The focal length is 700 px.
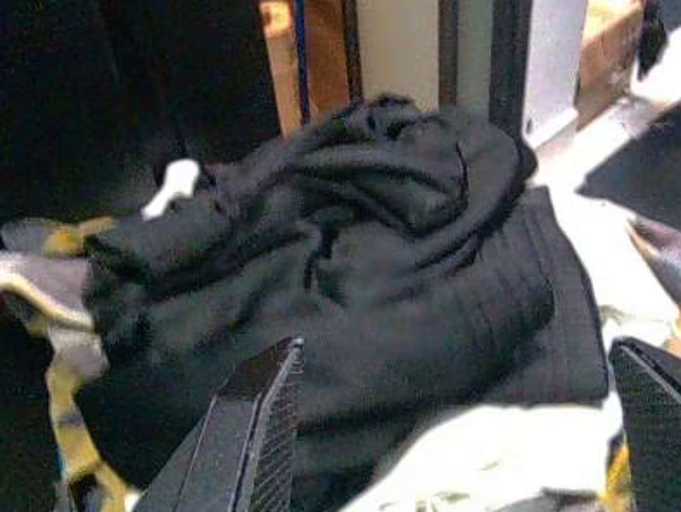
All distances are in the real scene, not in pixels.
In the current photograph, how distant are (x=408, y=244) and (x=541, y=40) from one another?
0.972 metres

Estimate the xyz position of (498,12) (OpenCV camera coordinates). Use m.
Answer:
(0.247, -0.378, 1.079)

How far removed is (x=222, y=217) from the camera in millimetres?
319

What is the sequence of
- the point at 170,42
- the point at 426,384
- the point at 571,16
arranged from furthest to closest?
the point at 571,16 → the point at 170,42 → the point at 426,384

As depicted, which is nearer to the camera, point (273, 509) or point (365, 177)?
point (273, 509)

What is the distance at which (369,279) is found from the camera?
26.5 cm

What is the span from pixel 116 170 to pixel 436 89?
78.3 cm

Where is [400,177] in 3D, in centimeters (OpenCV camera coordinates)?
(2.6, -3.4, 30.0)

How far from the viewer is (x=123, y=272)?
331 mm

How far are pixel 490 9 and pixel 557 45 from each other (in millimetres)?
166

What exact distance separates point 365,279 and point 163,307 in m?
0.092

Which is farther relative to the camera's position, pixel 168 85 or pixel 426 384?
pixel 168 85

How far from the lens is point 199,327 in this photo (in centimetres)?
27.9

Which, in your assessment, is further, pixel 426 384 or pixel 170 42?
pixel 170 42

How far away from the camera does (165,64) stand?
0.459 m

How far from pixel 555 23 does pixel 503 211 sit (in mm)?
959

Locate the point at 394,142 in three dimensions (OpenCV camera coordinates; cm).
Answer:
(2.6, -5.3, 32.7)

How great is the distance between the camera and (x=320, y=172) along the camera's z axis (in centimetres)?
31.2

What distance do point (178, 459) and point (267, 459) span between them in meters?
0.010

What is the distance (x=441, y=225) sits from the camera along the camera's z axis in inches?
11.32

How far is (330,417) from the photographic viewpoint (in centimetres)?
23.9

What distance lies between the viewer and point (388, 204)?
0.297 m

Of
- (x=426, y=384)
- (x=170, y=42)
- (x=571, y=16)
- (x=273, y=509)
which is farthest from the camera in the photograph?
(x=571, y=16)
